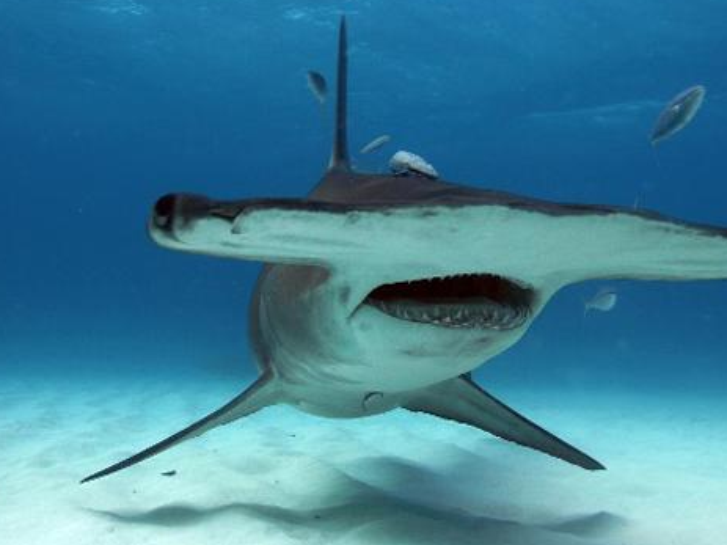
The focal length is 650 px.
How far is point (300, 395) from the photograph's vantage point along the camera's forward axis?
378cm

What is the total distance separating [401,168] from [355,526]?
246 centimetres

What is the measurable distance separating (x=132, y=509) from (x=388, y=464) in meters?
2.44

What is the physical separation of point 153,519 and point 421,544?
144cm

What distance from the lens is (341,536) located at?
3.23 metres

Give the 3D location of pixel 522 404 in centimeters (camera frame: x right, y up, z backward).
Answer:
(313, -261, -1286)

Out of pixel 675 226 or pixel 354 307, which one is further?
pixel 354 307

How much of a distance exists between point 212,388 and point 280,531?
1015 centimetres

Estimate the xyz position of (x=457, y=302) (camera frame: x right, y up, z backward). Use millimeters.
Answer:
(370, -117, -2550)

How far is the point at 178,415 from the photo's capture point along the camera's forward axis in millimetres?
8858

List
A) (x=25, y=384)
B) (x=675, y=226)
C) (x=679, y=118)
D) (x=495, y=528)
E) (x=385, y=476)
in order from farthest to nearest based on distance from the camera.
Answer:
(x=25, y=384)
(x=679, y=118)
(x=385, y=476)
(x=495, y=528)
(x=675, y=226)

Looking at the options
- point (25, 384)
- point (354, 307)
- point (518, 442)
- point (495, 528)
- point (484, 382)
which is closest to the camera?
point (354, 307)

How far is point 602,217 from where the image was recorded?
1692 mm

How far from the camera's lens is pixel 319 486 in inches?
170

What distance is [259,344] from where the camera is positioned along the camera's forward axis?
13.1 feet

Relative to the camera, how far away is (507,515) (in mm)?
3889

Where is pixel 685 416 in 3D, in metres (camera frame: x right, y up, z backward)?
(5.24, -2.35, -10.65)

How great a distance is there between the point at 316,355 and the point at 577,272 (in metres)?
1.30

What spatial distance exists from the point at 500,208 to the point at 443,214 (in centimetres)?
14

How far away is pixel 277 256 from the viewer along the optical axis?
6.35ft

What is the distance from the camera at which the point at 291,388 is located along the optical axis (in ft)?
12.2

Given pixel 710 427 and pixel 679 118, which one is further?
pixel 710 427

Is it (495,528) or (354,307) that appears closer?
(354,307)
